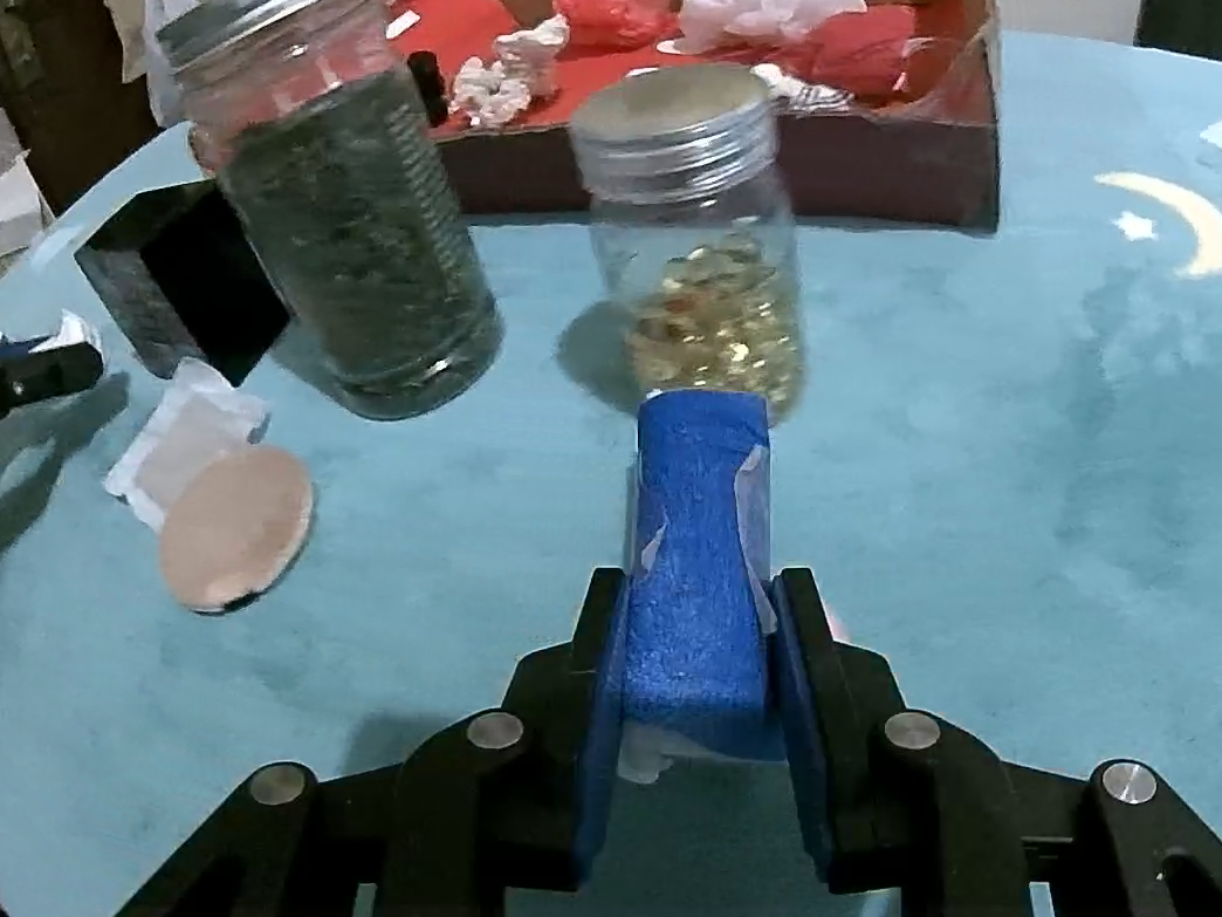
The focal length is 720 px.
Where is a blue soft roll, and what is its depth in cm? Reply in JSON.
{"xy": [699, 561], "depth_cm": 11.6}
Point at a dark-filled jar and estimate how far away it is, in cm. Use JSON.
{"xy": [308, 117], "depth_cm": 13.5}
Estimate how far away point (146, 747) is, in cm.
12.7
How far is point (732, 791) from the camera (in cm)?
11.3
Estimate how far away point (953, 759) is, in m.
0.07
